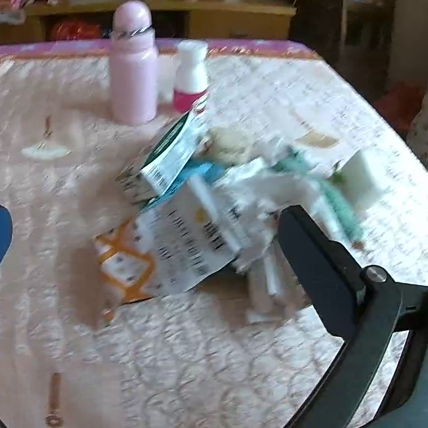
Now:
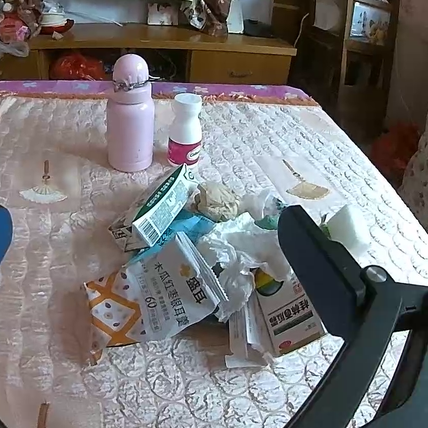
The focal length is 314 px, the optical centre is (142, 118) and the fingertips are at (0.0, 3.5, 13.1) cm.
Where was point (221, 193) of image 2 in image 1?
[232, 139]
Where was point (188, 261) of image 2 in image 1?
[203, 205]
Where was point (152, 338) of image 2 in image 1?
[169, 292]
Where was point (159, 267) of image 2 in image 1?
[172, 214]
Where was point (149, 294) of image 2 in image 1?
[163, 244]
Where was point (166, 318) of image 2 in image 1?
[183, 268]
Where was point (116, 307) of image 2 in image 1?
[129, 260]
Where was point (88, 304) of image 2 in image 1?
[98, 260]
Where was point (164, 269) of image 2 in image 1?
[179, 215]
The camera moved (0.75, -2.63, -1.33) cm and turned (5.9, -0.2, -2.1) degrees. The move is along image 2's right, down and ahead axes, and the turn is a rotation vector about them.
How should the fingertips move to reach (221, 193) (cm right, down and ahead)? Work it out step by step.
Same point in image 1: (232, 139)
Lens distortion: too large to triangulate
Depth by eye ≈ 35.3 cm
Right of the camera ≈ 9.3 cm
Down from the camera ≈ 8.9 cm
Offset = (right, down, depth) − fingertips = (9.3, 8.9, 35.3) − (0.0, 3.5, 13.1) = (9.3, 5.4, 22.2) cm
Would the fingertips close on that exact spot? no
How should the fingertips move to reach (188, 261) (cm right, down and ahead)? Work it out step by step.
Same point in image 1: (203, 205)
Lens distortion: too large to triangulate
Depth by eye ≈ 24.1 cm
Right of the camera ≈ 3.8 cm
Down from the camera ≈ 12.0 cm
Offset = (right, down, depth) − fingertips = (3.8, 12.0, 24.1) − (0.0, 3.5, 13.1) = (3.8, 8.5, 11.0) cm
Would the fingertips close on that exact spot? no
